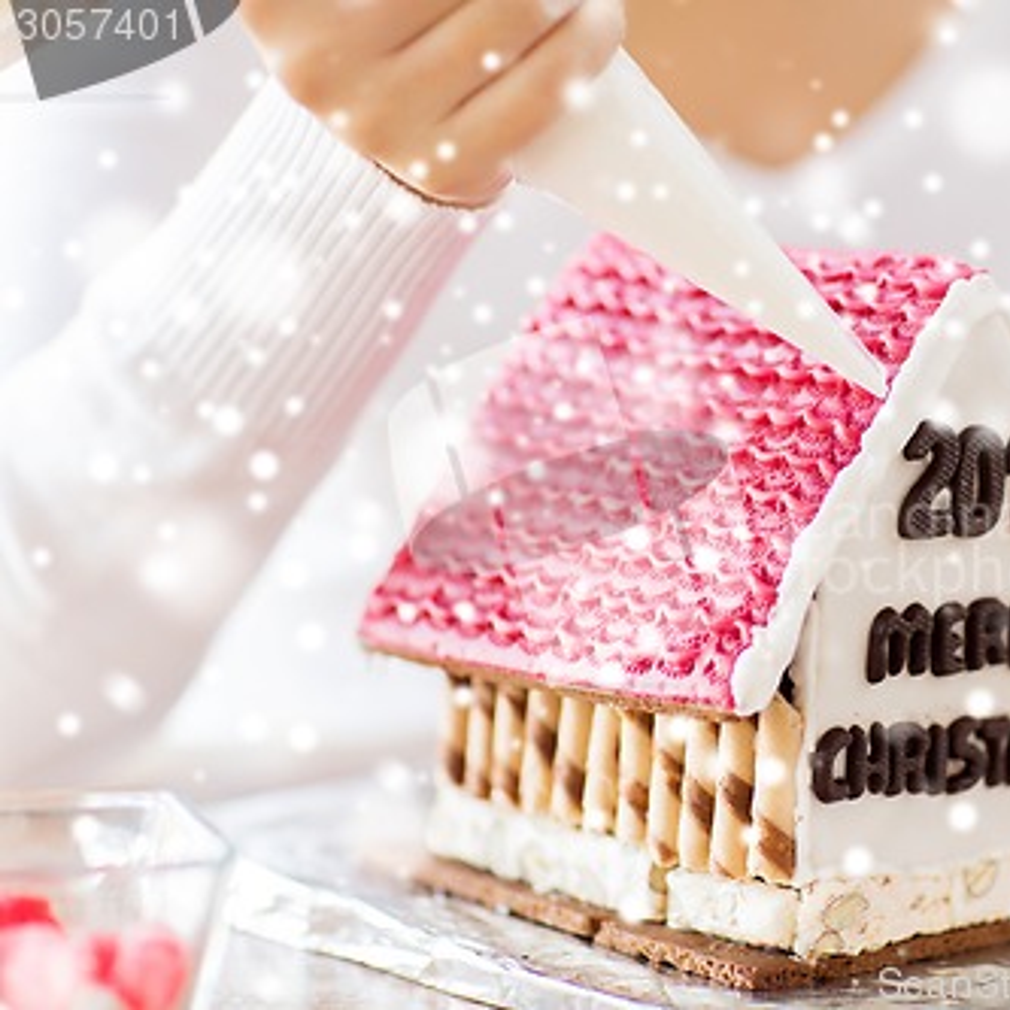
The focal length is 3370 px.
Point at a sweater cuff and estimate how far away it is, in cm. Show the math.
Position in the image: (280, 283)
Edge pixels: (153, 401), (392, 180)
Apparent size = √((392 − 153)² + (401 − 180)²) = 326 px
Physical size ≈ 10.4 cm
Depth = focal length × physical size ÷ apparent size = 3370 × 10.4 ÷ 326 = 107.5 cm
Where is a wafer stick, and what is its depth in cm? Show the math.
Position in the image: (774, 793)
Edge pixels: (771, 881), (781, 699)
Apparent size = √((781 − 771)² + (881 − 699)²) = 182 px
Physical size ≈ 5.0 cm
Depth = focal length × physical size ÷ apparent size = 3370 × 5.0 ÷ 182 = 92.6 cm
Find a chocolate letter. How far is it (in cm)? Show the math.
Position in the image: (929, 483)
Edge pixels: (920, 538), (938, 426)
Apparent size = √((938 − 920)² + (538 − 426)²) = 113 px
Physical size ≈ 3.2 cm
Depth = focal length × physical size ÷ apparent size = 3370 × 3.2 ÷ 113 = 95.4 cm
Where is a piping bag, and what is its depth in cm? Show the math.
Position in the image: (680, 210)
Edge pixels: (565, 113), (884, 389)
Apparent size = √((884 − 565)² + (389 − 113)²) = 422 px
Physical size ≈ 11.0 cm
Depth = focal length × physical size ÷ apparent size = 3370 × 11.0 ÷ 422 = 87.8 cm
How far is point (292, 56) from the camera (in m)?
0.87
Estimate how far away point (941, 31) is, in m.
1.32
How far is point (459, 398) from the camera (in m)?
1.03
